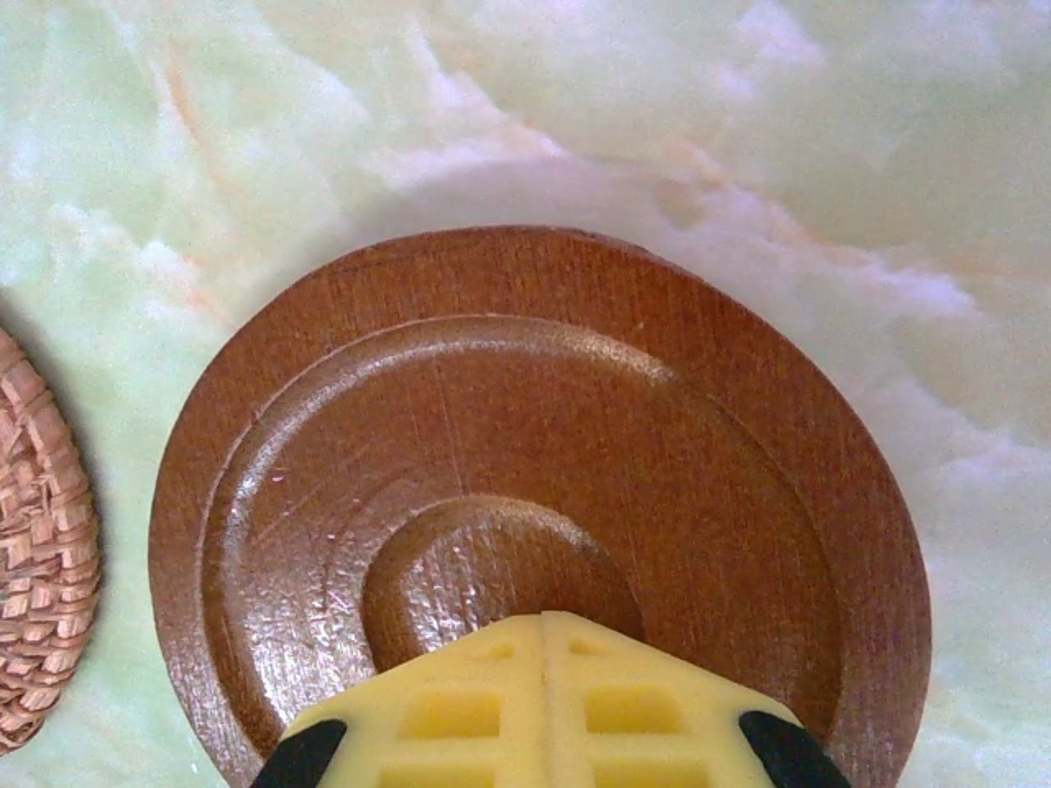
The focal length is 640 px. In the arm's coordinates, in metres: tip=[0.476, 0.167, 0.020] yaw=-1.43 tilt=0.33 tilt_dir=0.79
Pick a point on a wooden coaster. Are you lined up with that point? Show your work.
Wooden coaster: pixel (493, 445)
Going straight down, the gripper lands at: (548, 628)
Offset right in the picture ≈ -0.006 m
Offset up in the picture ≈ 0.031 m
Picture right, in the arm's axes = (cos(yaw), sin(yaw)) = (cos(-1.43), sin(-1.43)) = (0.140, -0.990)
Picture up, in the arm's axes = (-sin(yaw), cos(yaw)) = (0.990, 0.140)
Move = offset right × picture right + offset up × picture up = -0.006 × (0.140, -0.990) + 0.031 × (0.990, 0.140) = (0.030, 0.010) m
Goal = tip + move = (0.476, 0.167) + (0.030, 0.010) = (0.506, 0.177) m
Distance to move = √(0.030² + 0.010²) = 0.032 m
Lined up (within 0.02 m)? 0.032 ≥ 0.02, so no
